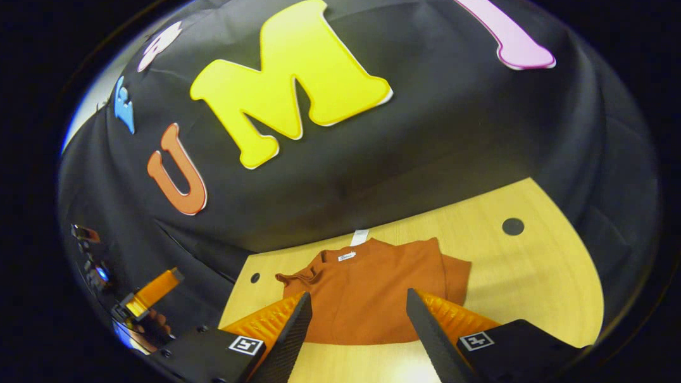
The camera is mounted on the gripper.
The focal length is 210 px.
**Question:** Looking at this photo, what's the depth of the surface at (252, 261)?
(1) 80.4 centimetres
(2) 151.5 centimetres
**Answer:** 1

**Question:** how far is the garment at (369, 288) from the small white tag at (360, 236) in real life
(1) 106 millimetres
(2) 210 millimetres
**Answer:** 2

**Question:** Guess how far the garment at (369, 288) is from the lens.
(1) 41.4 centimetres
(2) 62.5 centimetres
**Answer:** 1

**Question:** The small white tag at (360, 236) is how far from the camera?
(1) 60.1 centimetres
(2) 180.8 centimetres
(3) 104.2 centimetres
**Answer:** 1

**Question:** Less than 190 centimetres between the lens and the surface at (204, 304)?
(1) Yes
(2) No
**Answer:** 1

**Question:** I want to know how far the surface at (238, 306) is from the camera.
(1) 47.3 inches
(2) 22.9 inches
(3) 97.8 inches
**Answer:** 2

